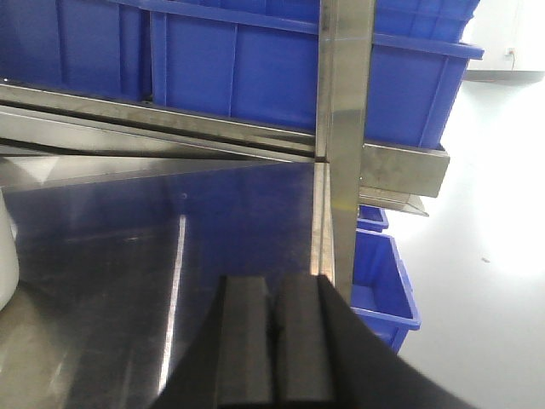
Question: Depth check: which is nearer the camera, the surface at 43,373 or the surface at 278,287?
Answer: surface at 43,373

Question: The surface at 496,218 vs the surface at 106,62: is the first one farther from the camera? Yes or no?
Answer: yes

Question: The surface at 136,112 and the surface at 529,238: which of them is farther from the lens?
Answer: surface at 529,238

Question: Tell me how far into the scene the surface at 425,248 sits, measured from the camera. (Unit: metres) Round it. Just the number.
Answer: 1.98

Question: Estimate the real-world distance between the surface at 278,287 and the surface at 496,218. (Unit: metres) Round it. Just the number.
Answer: 2.23

